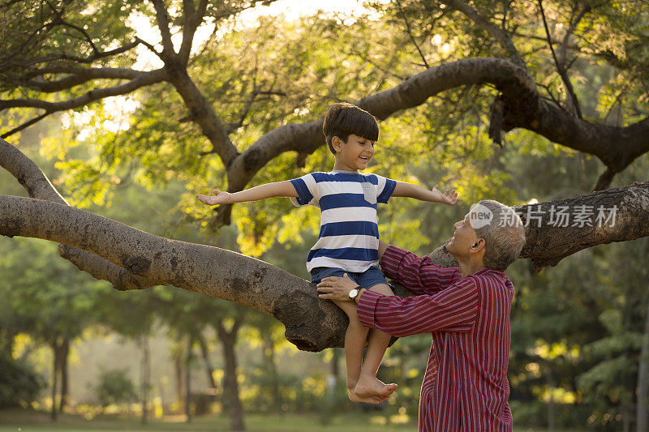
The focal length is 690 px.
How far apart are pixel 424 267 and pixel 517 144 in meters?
8.02

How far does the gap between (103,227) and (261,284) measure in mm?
953

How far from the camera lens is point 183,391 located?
141 ft

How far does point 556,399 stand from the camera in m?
25.4

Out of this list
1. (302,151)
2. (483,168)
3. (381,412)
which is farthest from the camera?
(381,412)

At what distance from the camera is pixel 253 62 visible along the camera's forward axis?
8.63m

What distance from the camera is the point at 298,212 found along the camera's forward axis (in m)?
10.6

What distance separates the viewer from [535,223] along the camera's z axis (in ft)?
13.2

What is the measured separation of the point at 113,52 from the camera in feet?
21.2

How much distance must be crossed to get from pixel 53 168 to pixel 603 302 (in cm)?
1987

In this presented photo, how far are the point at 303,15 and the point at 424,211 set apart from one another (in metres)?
10.3

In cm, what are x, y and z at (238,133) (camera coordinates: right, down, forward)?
(-111, -106, 880)

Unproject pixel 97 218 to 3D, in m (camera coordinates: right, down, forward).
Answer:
(-1.26, 0.01, 3.81)

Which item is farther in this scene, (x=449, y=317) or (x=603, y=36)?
(x=603, y=36)

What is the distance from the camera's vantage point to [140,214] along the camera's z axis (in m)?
22.9

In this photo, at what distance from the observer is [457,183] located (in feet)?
31.7

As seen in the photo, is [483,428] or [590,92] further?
[590,92]

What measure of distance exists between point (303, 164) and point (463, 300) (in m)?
3.98

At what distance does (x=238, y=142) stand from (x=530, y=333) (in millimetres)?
17094

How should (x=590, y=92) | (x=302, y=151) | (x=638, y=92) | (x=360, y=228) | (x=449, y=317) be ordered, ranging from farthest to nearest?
1. (x=590, y=92)
2. (x=638, y=92)
3. (x=302, y=151)
4. (x=360, y=228)
5. (x=449, y=317)

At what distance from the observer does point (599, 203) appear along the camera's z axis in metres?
4.16

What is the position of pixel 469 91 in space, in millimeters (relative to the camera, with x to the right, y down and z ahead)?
(1613, -1392, 7660)

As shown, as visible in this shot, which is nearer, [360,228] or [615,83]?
[360,228]
